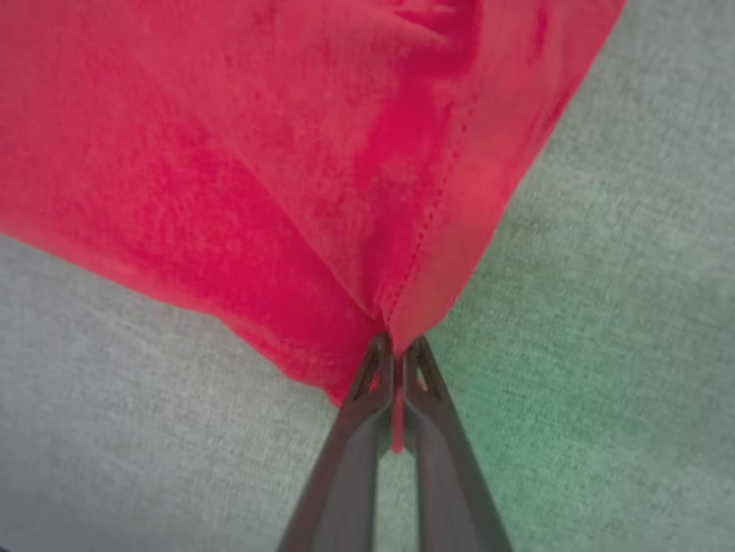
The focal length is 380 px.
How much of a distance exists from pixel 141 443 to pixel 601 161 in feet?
0.524

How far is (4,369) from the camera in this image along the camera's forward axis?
13.0 centimetres

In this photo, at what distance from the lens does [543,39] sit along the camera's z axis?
81 millimetres

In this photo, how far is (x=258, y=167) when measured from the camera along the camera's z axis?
0.097m

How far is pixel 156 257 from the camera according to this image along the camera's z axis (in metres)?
0.106

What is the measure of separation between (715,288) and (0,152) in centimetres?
19.8

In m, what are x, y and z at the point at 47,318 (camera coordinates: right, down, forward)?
(-0.100, 0.013, 0.122)

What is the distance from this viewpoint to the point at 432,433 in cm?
6.6

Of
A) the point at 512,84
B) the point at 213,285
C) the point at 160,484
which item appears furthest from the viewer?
the point at 160,484

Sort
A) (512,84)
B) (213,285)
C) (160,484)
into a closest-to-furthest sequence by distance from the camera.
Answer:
(512,84) → (213,285) → (160,484)

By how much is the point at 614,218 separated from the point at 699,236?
0.074 ft

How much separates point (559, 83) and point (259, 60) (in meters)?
0.071

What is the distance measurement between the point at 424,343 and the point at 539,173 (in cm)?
5.3

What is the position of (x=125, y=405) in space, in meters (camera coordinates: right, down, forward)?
(-0.076, 0.041, 0.123)

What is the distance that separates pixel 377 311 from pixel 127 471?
10.4 cm

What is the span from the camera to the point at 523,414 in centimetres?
10.4

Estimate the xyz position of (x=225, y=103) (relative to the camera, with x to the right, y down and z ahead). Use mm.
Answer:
(-35, -43, 95)

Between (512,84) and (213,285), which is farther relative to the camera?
(213,285)

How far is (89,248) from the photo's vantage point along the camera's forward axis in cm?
11.0

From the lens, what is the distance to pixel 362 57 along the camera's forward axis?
0.290 feet

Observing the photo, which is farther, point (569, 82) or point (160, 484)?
point (160, 484)

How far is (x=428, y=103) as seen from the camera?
8.7cm

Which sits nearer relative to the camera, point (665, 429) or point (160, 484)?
point (665, 429)
